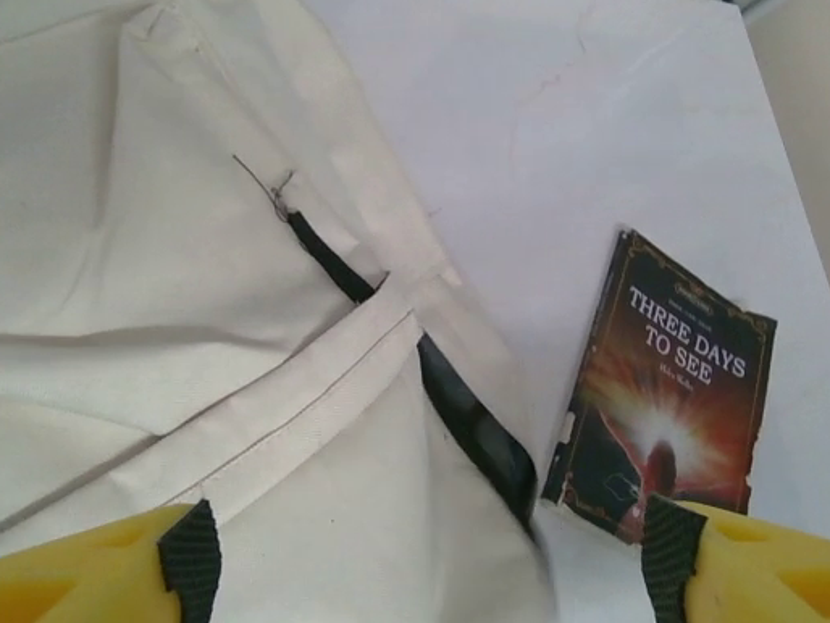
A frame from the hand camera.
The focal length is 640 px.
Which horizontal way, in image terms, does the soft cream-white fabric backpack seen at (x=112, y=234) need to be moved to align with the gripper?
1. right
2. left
1.
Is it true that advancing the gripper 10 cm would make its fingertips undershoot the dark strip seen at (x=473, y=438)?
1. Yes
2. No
1.
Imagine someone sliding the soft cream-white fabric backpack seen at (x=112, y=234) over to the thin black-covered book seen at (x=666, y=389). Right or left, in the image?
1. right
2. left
1.
